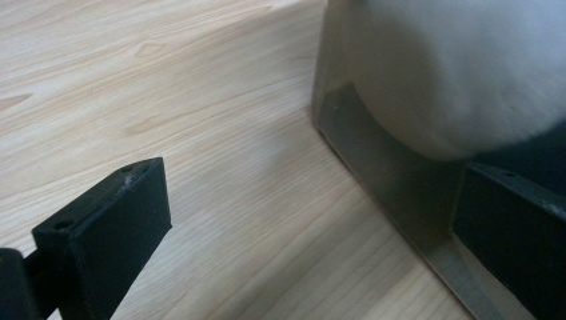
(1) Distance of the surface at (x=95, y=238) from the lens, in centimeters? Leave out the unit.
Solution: 6.2
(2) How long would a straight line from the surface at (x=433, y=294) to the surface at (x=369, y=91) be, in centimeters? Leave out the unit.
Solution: 10.2
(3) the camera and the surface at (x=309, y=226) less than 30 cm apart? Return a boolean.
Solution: true
